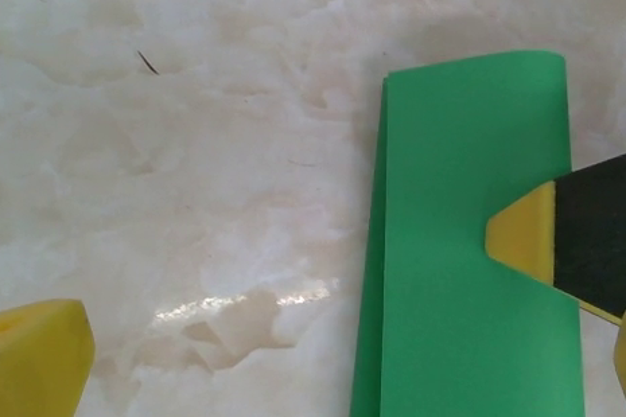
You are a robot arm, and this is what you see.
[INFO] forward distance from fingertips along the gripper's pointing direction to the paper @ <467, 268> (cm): 10.5
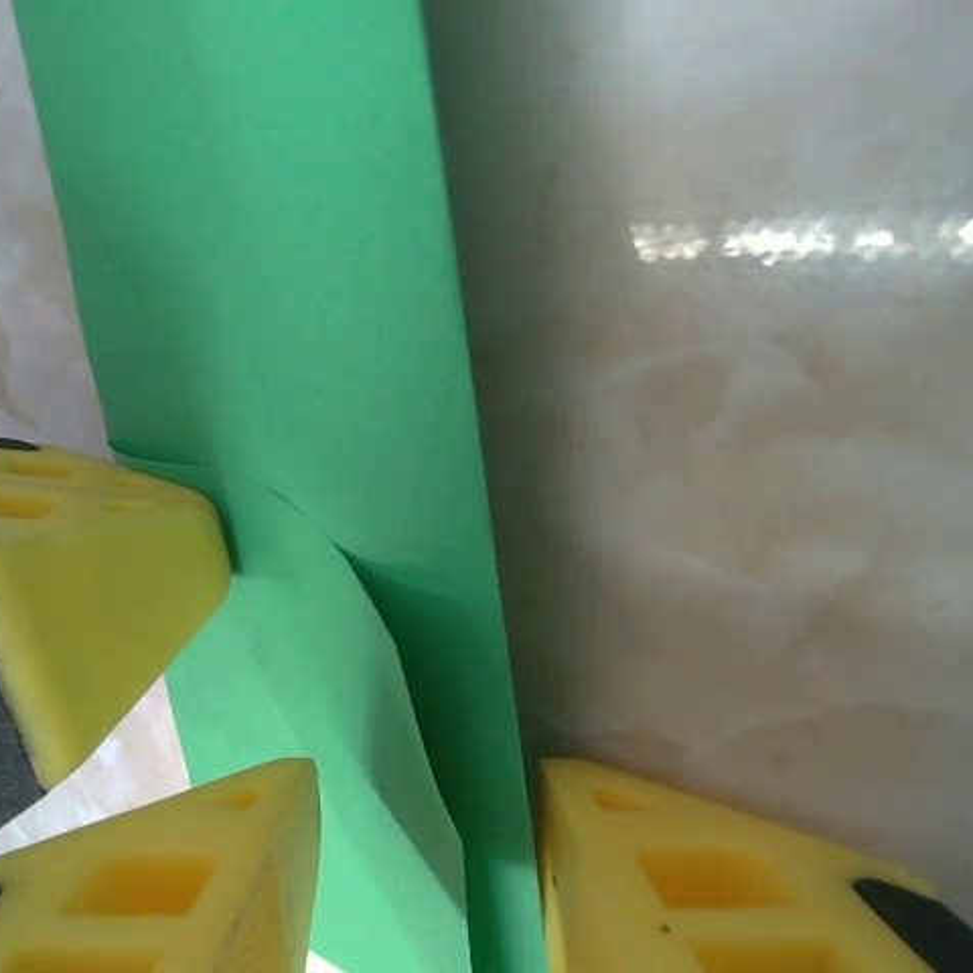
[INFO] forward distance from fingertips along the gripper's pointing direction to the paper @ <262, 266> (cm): 3.2
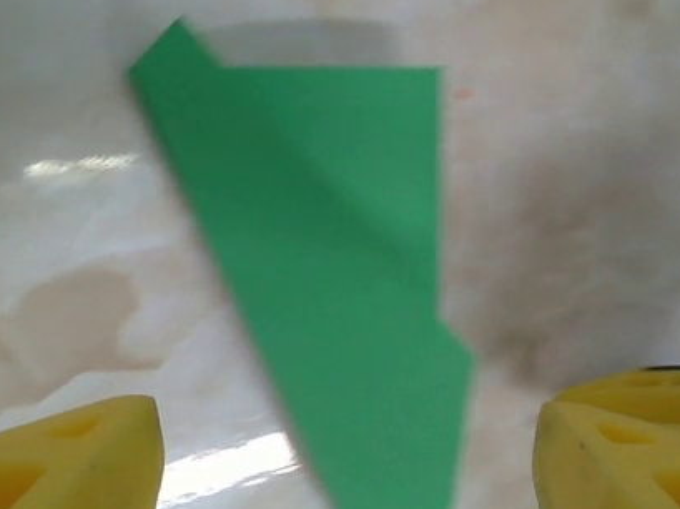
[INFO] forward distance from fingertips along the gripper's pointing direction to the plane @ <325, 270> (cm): 7.9
